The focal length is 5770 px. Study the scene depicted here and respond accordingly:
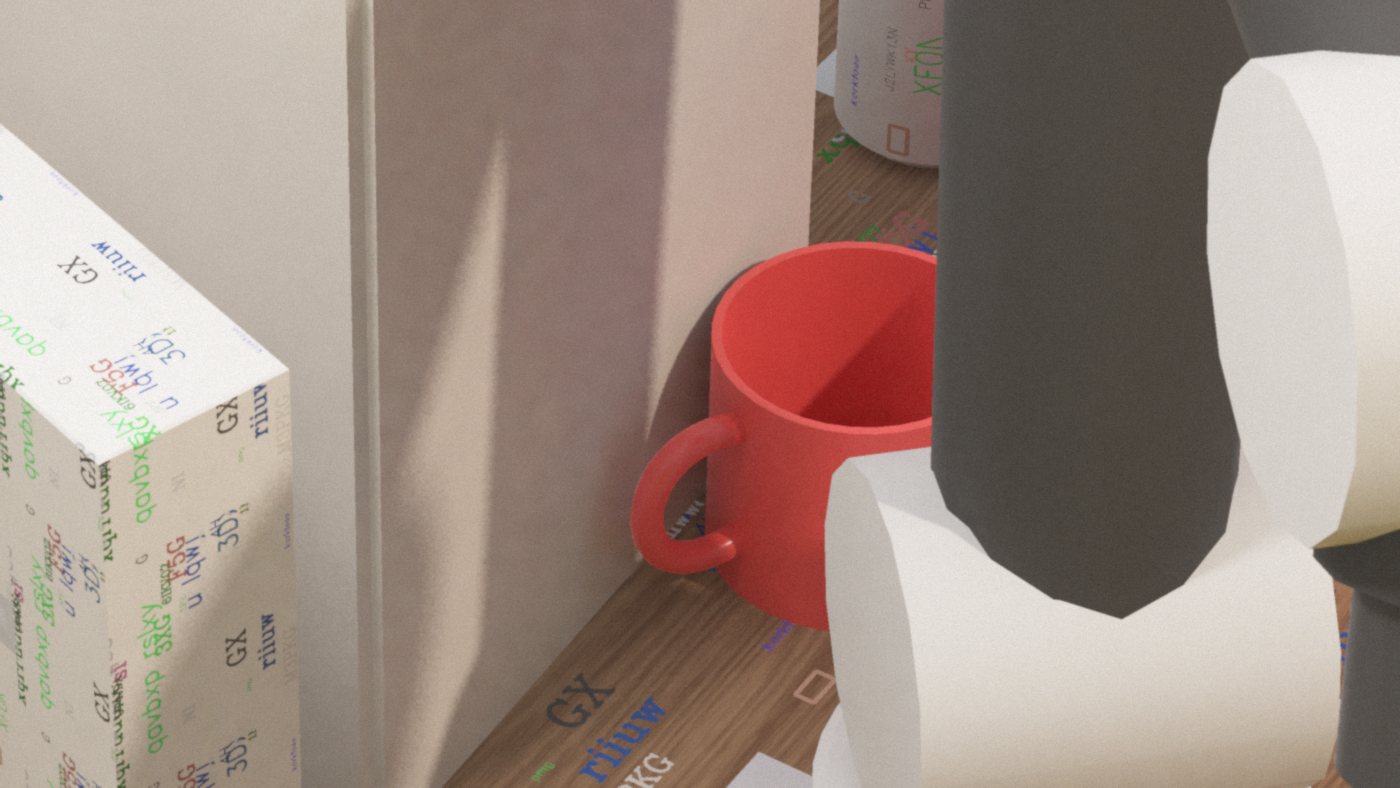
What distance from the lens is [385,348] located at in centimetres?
154.2

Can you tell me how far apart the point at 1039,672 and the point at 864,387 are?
0.838 ft

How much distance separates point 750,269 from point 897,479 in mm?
200

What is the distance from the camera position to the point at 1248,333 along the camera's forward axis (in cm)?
130.2

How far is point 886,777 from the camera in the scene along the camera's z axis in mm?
1593

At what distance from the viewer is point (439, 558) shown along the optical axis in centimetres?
162.2

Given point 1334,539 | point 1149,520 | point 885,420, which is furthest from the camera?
point 885,420

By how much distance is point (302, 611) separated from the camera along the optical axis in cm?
160.7

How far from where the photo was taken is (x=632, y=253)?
5.471ft

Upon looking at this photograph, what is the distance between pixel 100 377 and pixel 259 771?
0.133m

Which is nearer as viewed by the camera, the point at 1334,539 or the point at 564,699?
the point at 1334,539

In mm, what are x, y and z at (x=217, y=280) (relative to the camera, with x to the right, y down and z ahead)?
(-129, -30, 1544)

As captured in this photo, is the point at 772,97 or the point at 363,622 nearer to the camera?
the point at 363,622

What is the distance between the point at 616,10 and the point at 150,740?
0.917 ft

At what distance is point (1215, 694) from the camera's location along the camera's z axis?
5.111ft

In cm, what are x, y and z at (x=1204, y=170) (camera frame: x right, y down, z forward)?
(12.9, -5.7, 147.6)

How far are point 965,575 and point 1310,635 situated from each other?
3.79 inches

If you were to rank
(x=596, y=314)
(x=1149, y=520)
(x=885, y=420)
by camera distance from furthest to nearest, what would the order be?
1. (x=885, y=420)
2. (x=596, y=314)
3. (x=1149, y=520)

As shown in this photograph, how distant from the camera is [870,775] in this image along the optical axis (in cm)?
161.3

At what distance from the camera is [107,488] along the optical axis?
1.367 m

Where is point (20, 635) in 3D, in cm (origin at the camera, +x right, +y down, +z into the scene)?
(-16.9, 6.0, 143.8)

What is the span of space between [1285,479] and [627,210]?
15.84 inches

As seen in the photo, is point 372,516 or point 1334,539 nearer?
point 1334,539
